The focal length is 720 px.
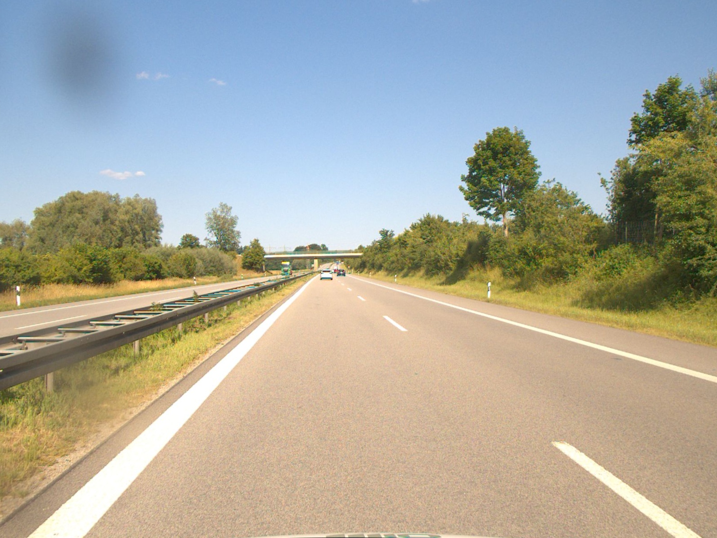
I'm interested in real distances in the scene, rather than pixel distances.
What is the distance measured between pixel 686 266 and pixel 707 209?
2260 millimetres

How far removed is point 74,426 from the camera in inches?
268

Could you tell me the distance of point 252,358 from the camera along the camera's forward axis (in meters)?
12.3

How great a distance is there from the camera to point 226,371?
10.7m

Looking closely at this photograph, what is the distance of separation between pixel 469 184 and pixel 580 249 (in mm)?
18176

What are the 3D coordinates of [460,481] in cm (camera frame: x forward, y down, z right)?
(526, 147, 74)

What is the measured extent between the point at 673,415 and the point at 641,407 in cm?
51

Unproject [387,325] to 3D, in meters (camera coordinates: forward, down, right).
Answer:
(19.56, 1.46, 0.79)

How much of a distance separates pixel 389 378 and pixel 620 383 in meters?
3.20

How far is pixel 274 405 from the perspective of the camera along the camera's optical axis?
8.12 m

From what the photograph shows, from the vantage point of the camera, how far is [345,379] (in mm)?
10089

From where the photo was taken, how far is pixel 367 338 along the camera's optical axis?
16.1m

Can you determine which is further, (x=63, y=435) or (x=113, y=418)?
(x=113, y=418)

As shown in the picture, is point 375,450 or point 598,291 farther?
point 598,291

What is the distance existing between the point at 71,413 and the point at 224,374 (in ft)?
10.7

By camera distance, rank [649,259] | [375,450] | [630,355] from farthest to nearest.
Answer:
[649,259]
[630,355]
[375,450]

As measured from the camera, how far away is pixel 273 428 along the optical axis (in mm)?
7061

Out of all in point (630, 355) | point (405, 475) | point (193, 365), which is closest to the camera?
point (405, 475)

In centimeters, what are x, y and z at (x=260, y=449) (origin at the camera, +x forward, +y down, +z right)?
(612, 145, -83)

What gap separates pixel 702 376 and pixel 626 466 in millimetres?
5874

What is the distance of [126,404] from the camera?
800 cm

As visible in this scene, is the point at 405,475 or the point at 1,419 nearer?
the point at 405,475

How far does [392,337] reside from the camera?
648 inches
